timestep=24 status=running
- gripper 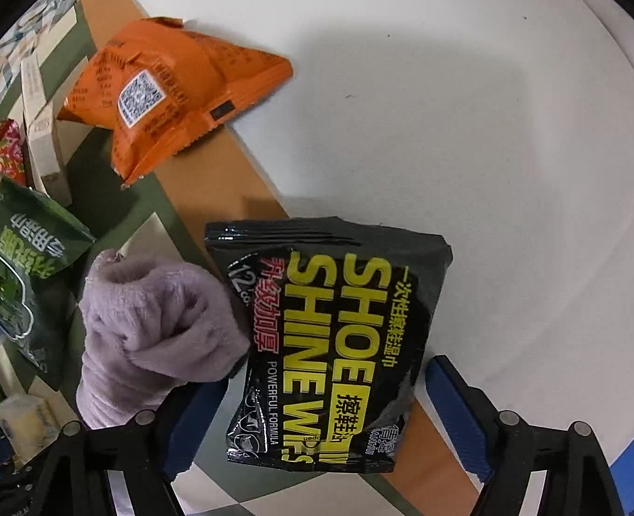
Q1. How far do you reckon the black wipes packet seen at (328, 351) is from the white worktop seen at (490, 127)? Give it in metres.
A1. It comes to 0.103 metres.

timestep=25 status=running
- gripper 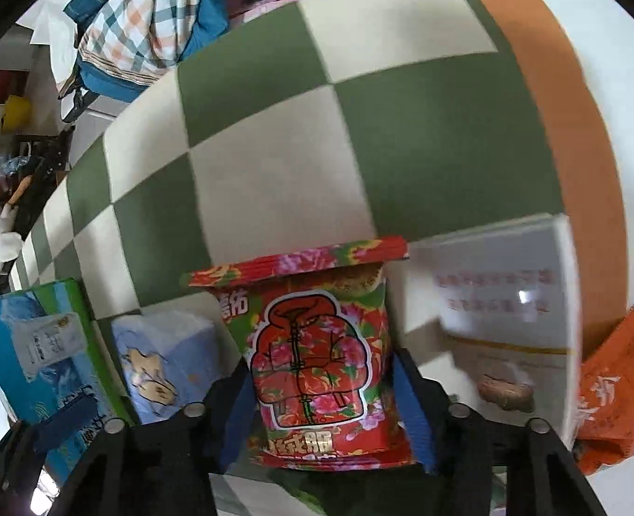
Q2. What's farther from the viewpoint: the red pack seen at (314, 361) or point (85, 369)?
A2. point (85, 369)

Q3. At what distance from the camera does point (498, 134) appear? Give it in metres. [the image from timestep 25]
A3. Maybe 0.090 metres.

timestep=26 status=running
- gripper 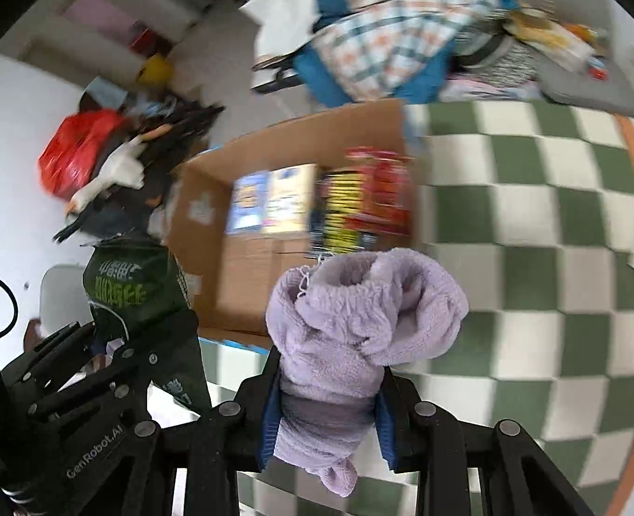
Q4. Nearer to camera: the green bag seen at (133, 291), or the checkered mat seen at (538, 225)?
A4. The closer one is the green bag.

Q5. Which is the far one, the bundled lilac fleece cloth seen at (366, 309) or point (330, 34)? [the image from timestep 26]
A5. That's point (330, 34).

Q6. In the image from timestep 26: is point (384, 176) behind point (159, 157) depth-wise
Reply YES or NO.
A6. NO

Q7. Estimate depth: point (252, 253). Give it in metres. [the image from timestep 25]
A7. Roughly 0.129 metres from the viewpoint.

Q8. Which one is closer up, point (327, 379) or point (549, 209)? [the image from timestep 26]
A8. The closer one is point (327, 379).

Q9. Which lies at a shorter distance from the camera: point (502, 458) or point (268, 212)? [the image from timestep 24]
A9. Point (502, 458) is closer to the camera.

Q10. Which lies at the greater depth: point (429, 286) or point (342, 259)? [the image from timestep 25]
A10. That's point (429, 286).

